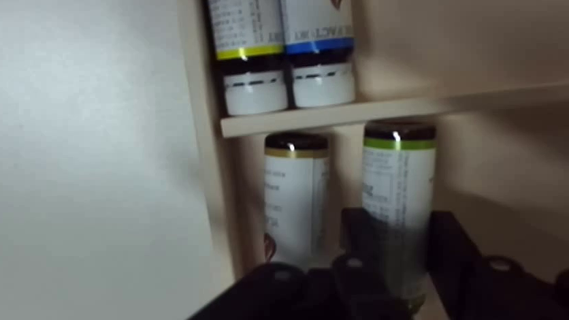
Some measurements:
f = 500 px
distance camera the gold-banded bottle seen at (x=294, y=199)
0.179m.
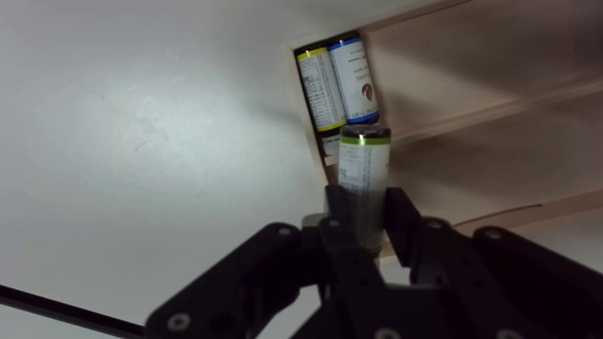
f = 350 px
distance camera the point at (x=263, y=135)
0.277m.
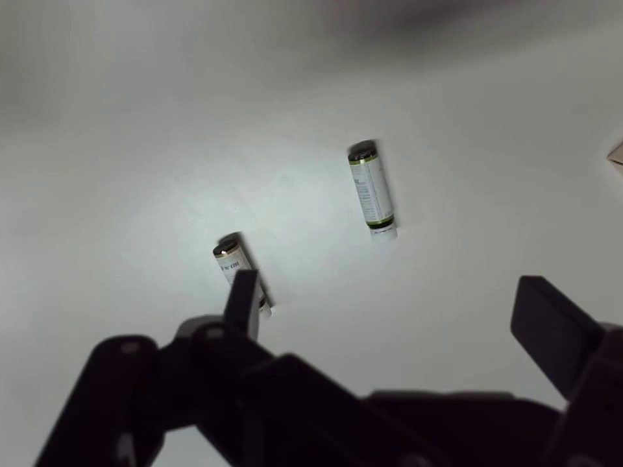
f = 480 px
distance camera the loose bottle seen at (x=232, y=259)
0.411m.
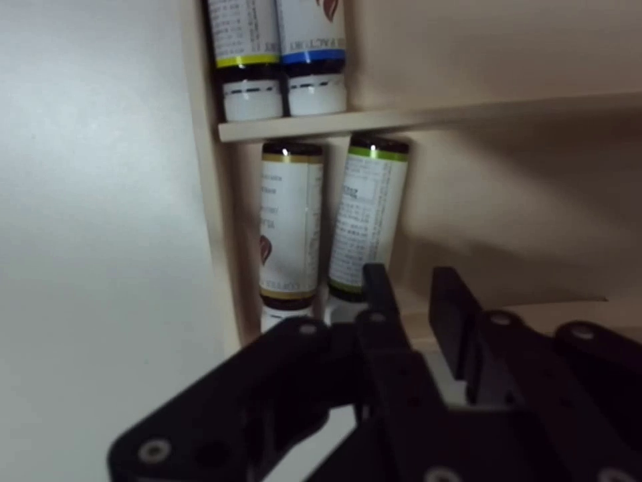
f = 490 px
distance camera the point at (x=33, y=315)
0.220m.
